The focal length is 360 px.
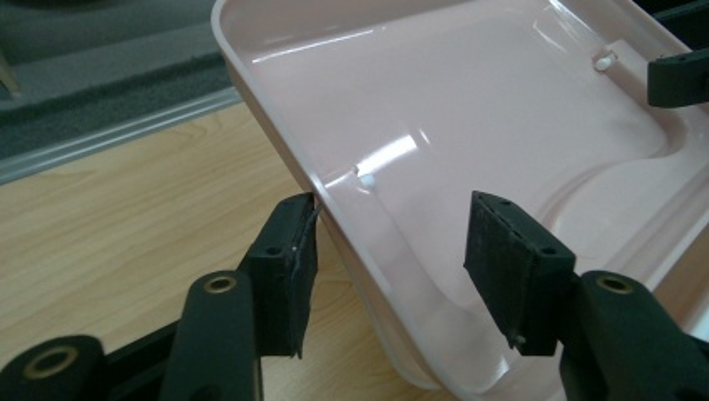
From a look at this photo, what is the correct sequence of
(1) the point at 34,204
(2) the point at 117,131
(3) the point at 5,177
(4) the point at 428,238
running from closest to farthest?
(4) the point at 428,238, (1) the point at 34,204, (3) the point at 5,177, (2) the point at 117,131

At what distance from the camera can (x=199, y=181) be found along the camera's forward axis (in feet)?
0.852

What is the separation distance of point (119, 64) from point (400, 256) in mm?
1384

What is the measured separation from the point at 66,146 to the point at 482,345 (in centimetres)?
120.2

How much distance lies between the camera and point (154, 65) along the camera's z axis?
3.920ft

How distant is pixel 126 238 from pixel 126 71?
1194mm

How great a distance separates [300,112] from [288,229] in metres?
0.102

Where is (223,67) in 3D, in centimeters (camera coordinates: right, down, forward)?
(-45.2, -45.7, 123.9)

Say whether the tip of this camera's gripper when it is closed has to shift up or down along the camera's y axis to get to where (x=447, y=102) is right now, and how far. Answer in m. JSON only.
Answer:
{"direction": "up", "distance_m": 0.059}

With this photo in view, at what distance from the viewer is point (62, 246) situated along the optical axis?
21.8cm

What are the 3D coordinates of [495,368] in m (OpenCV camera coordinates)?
(0.045, 0.053, 0.115)

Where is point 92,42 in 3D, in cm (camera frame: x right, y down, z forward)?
(-88.8, -53.6, 121.9)

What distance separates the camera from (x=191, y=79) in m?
1.186

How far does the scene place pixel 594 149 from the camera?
190 mm

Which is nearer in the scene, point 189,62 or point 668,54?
point 668,54

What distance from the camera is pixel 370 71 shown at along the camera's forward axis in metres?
0.188

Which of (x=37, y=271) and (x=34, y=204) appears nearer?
(x=37, y=271)

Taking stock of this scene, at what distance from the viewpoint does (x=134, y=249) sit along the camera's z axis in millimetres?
224

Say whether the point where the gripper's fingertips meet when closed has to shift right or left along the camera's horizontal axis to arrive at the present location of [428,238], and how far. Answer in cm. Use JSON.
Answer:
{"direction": "right", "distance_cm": 2.1}

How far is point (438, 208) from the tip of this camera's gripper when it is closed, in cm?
5.6

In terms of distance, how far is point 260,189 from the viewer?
0.263 metres

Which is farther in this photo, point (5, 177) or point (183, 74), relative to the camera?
point (183, 74)

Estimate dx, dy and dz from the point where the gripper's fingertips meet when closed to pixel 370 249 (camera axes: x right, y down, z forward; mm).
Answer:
(-4, 11, 25)

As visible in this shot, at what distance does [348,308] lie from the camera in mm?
221

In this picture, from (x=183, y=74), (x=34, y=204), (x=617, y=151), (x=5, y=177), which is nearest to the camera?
(x=617, y=151)

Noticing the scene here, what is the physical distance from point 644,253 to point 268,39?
0.200 meters

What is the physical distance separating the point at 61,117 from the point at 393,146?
4.012 ft
